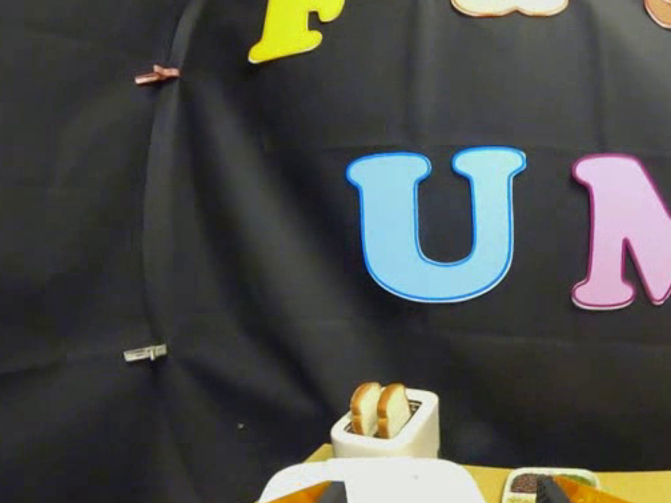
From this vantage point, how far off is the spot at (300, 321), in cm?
83.6 cm.
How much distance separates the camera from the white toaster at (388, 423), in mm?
604 mm.
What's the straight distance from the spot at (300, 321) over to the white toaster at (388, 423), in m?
0.310 m.
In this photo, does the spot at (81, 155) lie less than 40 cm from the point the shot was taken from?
No.
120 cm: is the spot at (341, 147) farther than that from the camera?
No.
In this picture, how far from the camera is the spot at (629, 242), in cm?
58.9 cm.
